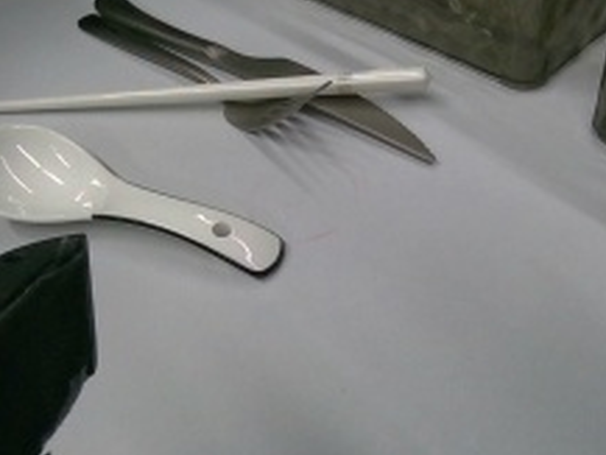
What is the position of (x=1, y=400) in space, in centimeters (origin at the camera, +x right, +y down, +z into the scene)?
(-3.4, 1.9, 7.0)

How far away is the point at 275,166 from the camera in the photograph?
231 mm

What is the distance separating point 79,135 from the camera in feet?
0.879

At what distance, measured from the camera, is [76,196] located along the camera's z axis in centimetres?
23.4

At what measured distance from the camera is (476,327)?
17.1cm

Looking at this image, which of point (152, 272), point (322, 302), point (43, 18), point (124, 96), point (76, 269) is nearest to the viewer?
point (76, 269)

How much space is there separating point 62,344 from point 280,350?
10.2cm

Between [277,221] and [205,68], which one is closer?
[277,221]

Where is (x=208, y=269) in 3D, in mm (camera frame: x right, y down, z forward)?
(-31, 14, 203)

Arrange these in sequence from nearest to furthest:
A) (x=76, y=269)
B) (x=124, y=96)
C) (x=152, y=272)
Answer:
(x=76, y=269) < (x=152, y=272) < (x=124, y=96)

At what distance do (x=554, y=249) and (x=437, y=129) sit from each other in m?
0.068

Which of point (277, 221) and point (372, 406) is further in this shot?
point (277, 221)

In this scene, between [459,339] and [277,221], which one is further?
[277,221]

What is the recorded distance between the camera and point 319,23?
11.50 inches

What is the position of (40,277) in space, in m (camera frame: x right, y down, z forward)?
(-0.033, 0.006, 0.076)

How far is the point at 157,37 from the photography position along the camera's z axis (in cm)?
30.8

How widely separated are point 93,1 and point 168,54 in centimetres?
9.5

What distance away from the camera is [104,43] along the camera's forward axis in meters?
0.318

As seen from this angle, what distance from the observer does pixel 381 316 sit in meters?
0.179

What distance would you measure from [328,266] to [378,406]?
5.0cm

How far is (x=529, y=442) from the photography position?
0.148 m

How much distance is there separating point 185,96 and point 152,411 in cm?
14.5

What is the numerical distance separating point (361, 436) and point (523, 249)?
75mm
